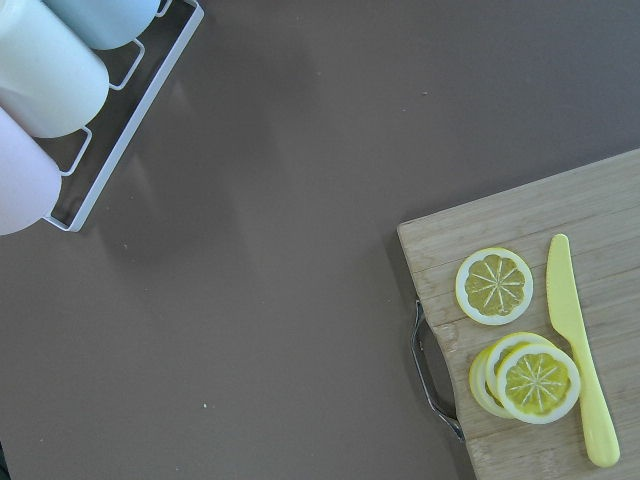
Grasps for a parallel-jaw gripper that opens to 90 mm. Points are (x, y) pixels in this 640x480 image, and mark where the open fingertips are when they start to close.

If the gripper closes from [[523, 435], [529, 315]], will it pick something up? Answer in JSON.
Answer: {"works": true}

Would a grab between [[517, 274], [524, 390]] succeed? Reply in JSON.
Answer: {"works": false, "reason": "finger_hits_object"}

